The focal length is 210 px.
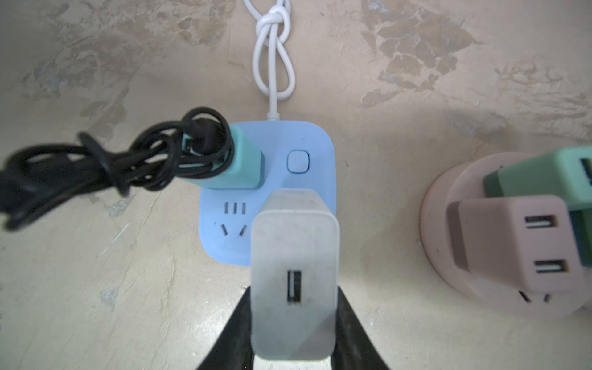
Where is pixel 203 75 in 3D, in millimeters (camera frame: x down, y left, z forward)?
(-98, 87, 202)

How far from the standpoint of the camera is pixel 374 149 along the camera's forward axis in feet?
0.592

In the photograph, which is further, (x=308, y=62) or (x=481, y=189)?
(x=308, y=62)

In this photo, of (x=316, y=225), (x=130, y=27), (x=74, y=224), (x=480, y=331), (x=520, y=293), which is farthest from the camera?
(x=130, y=27)

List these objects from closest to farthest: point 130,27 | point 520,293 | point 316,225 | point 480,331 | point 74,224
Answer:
point 316,225
point 520,293
point 480,331
point 74,224
point 130,27

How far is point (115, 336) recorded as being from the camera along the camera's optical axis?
171 millimetres

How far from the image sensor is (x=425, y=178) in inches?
6.85

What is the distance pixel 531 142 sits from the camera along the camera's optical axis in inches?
6.81

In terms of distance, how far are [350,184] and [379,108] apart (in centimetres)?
6.9

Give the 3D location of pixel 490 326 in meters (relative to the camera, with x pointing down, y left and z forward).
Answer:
(0.100, -0.148, 0.155)

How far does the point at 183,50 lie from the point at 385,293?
27.6 centimetres

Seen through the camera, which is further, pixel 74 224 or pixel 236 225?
pixel 74 224

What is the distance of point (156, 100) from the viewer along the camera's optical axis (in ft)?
0.658

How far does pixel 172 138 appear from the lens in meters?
0.089

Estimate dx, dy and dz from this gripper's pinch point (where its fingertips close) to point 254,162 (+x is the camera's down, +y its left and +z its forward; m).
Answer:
(-0.063, 0.025, 0.036)

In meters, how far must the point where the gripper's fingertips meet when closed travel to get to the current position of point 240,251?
0.067

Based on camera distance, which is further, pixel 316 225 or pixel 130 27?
pixel 130 27

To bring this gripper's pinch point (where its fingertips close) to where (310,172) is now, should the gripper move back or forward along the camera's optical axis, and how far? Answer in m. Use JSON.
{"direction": "forward", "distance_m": 0.061}

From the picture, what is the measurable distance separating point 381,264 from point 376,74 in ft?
0.508

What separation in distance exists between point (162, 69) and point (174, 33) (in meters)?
0.037

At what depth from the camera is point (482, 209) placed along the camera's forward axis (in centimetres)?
10.9

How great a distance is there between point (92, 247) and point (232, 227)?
0.139 metres

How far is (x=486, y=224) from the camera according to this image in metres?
0.107

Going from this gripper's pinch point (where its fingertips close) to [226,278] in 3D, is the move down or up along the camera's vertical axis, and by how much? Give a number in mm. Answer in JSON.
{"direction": "down", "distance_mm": 22}

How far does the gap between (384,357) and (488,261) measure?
10.3cm

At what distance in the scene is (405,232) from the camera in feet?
0.553

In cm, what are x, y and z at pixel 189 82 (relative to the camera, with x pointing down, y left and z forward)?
(-9.1, 10.0, 20.1)
